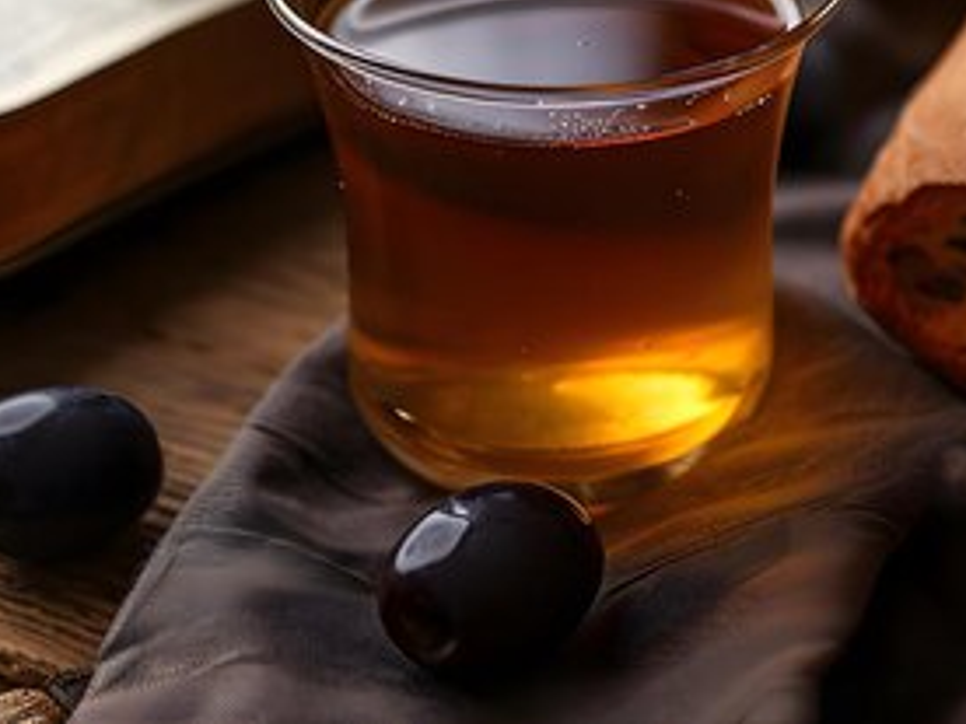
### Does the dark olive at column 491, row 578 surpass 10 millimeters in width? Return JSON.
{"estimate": true}

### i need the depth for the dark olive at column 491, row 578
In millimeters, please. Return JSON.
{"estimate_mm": 466}

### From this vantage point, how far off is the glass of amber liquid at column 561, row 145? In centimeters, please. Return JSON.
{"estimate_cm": 48}

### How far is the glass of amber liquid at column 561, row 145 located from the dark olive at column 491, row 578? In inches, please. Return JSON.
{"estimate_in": 2}

